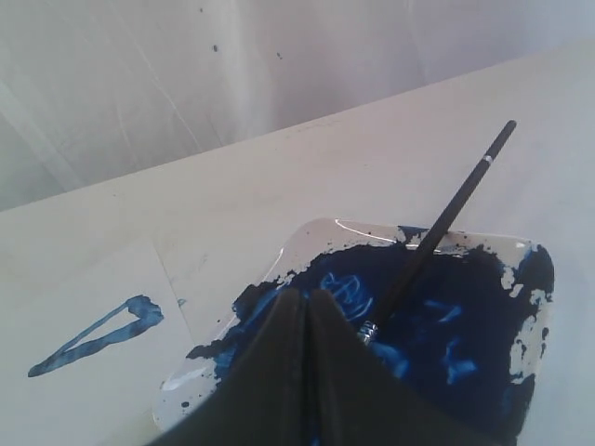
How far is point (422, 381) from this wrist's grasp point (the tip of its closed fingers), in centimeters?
20.3

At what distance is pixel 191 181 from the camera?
0.73 m

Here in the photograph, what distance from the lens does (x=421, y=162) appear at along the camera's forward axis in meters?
0.51

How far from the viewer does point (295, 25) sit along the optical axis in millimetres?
748

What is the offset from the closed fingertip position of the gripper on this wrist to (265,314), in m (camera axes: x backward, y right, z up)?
(-0.278, -0.029, -0.063)

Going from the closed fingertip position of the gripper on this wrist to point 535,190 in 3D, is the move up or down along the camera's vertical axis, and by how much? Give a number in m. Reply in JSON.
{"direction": "up", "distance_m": 0.044}

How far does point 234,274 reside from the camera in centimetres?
47.3

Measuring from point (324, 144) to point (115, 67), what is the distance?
0.47 m

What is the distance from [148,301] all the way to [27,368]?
0.446ft

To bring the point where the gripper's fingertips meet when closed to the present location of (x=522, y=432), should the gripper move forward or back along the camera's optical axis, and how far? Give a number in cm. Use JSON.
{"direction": "forward", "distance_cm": 12.8}

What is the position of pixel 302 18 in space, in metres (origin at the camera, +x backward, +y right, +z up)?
(-0.740, 0.009, 0.297)

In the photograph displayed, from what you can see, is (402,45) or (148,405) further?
(402,45)

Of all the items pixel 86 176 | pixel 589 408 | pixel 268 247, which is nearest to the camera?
pixel 589 408

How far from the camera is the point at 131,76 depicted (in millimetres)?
869

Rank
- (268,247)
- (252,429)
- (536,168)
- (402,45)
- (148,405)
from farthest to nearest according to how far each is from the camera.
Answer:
1. (402,45)
2. (268,247)
3. (536,168)
4. (148,405)
5. (252,429)

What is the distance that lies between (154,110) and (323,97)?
340 mm

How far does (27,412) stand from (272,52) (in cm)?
60.8

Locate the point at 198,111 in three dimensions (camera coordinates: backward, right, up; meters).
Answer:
(-0.884, -0.190, 0.178)

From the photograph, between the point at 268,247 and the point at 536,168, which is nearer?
the point at 536,168

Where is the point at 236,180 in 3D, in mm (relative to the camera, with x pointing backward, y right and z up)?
(-668, -88, 33)

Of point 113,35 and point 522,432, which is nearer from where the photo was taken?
point 522,432

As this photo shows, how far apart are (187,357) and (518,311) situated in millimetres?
256

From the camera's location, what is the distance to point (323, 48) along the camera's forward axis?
2.497ft

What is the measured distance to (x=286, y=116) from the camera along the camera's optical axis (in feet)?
2.77

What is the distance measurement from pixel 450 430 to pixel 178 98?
0.88 metres

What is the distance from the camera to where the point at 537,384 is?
0.27m

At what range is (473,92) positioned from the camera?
1.989 ft
